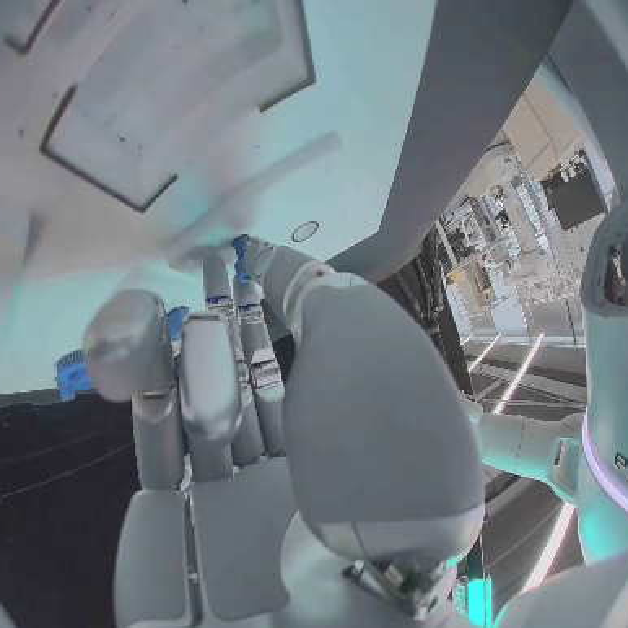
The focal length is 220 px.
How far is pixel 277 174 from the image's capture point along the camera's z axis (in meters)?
0.10

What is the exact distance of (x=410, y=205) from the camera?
238 mm

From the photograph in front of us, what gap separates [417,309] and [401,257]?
0.23m

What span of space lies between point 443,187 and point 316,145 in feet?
0.71

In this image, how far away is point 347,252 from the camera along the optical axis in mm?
272

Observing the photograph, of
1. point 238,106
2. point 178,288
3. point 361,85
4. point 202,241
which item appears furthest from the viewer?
point 178,288

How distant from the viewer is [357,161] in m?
0.13

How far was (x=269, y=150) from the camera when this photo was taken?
0.290 ft

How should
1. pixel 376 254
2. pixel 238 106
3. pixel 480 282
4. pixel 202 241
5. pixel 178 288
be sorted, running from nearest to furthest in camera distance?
pixel 238 106, pixel 202 241, pixel 178 288, pixel 376 254, pixel 480 282

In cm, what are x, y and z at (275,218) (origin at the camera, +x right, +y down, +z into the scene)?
(-2.4, -4.9, 13.5)

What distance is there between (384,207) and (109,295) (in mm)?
239

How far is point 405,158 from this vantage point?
14.6 cm

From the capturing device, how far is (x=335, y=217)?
0.18 m

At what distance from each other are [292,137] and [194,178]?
4.6 centimetres

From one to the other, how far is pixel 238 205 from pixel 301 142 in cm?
4.2

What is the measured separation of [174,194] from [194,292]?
0.288ft

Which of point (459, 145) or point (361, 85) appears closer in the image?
point (361, 85)

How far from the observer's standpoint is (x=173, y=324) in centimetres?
15.5

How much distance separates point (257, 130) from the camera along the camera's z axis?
0.251ft

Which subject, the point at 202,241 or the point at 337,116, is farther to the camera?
the point at 202,241

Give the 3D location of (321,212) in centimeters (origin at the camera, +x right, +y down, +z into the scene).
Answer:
(0.6, -6.1, 15.7)

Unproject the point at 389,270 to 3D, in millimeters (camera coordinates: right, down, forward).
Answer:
(204, -94, 570)

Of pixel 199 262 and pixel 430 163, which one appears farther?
pixel 430 163
